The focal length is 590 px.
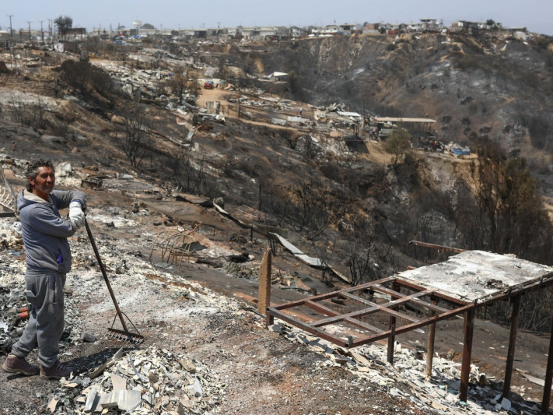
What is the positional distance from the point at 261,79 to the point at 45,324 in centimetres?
5196

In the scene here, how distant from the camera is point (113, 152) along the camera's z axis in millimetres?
20471

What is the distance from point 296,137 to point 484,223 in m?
16.8

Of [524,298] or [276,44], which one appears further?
[276,44]

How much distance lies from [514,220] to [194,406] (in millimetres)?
15833

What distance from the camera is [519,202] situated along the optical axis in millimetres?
19250

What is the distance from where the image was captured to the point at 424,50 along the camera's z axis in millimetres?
69160

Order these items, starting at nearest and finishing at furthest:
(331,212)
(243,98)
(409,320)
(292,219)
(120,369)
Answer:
(120,369) < (409,320) < (292,219) < (331,212) < (243,98)

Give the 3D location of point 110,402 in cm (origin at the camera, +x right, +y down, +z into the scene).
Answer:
(-109, 129, 384)

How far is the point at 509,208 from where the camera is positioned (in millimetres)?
18929

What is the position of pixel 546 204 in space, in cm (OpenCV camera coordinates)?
(1495, -17, 3276)

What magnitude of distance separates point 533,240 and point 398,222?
7091 millimetres

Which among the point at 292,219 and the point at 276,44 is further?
the point at 276,44

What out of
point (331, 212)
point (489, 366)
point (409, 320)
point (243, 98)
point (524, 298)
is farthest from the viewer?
point (243, 98)

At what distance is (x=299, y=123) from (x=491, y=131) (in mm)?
22333

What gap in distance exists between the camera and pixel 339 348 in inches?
205

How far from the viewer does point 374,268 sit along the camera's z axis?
1370cm

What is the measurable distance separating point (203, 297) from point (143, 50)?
5693cm

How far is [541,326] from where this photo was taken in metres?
11.4

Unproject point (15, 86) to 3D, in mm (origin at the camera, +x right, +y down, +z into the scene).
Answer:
(-12056, -5579, 26882)

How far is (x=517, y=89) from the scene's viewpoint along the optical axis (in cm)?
5866

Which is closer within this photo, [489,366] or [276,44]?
[489,366]

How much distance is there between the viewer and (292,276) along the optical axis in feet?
34.5
